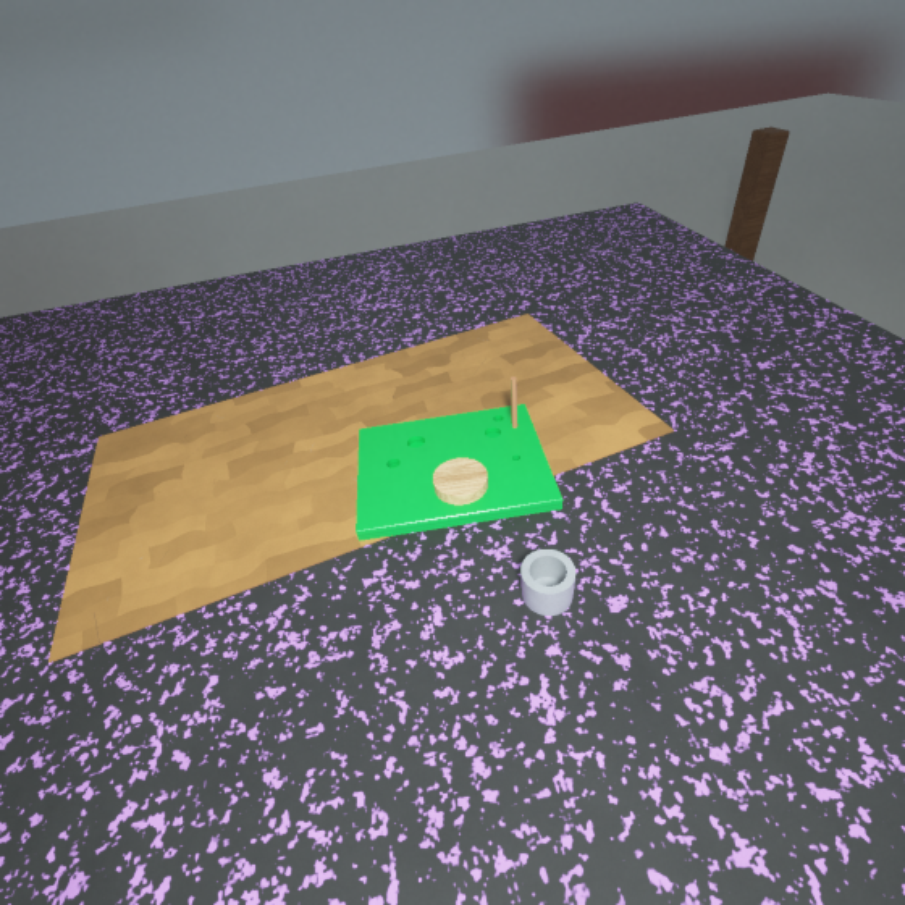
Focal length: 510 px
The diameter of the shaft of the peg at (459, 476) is 0.038m.
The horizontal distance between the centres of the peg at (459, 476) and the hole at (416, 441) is 0.062m.
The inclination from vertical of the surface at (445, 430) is 90°.
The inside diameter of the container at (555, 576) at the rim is 0.021m.
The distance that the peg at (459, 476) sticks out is 0.008m.
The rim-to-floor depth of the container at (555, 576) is 0.020m.
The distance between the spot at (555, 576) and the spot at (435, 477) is 0.106m.
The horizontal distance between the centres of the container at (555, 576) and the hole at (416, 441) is 0.160m.
